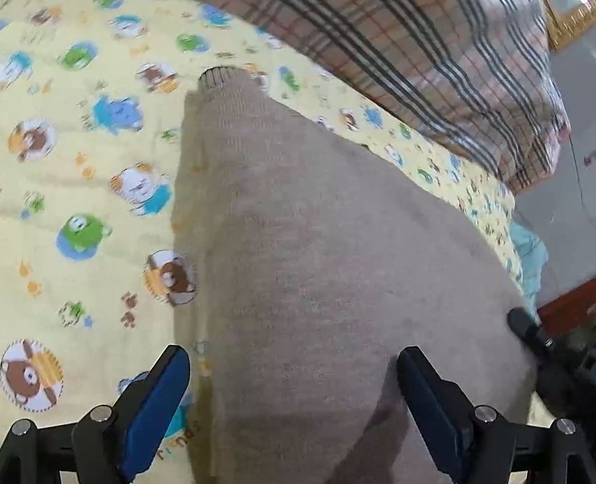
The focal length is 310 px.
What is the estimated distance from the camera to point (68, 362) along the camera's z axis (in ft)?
0.338

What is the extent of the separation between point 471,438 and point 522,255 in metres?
1.489

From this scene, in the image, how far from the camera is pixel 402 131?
1.290 ft

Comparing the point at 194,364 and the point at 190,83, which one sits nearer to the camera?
the point at 194,364

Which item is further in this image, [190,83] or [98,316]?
[190,83]

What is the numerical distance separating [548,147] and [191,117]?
0.758 meters

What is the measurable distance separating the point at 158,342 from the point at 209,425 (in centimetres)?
4.7

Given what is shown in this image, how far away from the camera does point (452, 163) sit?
0.463m

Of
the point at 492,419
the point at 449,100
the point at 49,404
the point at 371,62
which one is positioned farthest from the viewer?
the point at 449,100

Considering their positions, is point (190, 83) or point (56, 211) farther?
point (190, 83)

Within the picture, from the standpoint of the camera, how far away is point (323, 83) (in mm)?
306

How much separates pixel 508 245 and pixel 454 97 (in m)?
0.362

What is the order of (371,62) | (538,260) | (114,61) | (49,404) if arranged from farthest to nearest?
(538,260) → (371,62) → (114,61) → (49,404)

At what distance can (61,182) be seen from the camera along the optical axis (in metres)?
0.125

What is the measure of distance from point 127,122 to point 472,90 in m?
0.477

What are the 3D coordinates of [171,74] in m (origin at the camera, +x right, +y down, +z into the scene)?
(-0.087, -0.119, 0.185)

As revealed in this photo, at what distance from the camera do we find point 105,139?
14.7 cm

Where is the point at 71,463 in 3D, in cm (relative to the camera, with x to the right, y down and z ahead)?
(-5.9, 5.6, 4.9)

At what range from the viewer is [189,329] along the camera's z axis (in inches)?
5.65

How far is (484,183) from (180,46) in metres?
0.572

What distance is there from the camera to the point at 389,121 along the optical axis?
0.380 meters

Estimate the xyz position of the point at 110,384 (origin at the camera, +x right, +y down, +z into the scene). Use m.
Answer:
(-0.083, 0.062, 0.110)

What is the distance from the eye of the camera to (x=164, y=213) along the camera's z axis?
0.520 ft
